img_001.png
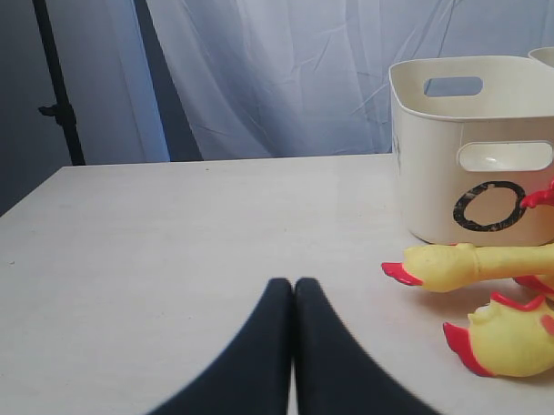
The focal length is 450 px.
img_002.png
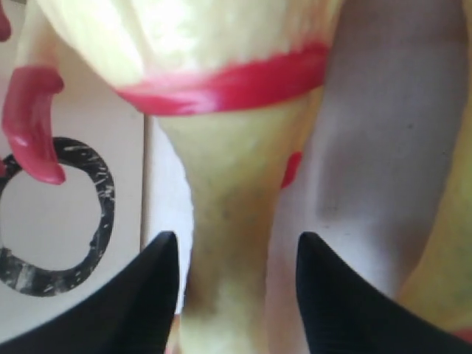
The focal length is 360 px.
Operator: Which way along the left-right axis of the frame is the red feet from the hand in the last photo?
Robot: left
